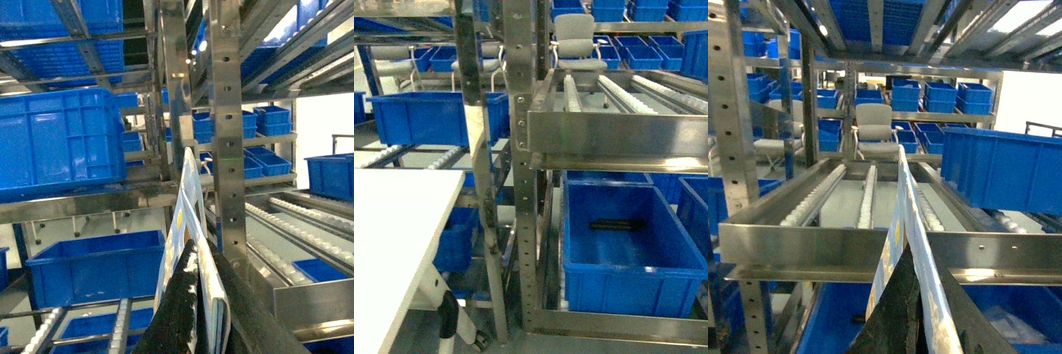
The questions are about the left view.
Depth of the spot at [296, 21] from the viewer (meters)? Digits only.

0.76

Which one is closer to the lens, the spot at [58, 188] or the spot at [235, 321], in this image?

spot at [235, 321]

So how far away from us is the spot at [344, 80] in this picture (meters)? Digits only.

1.26

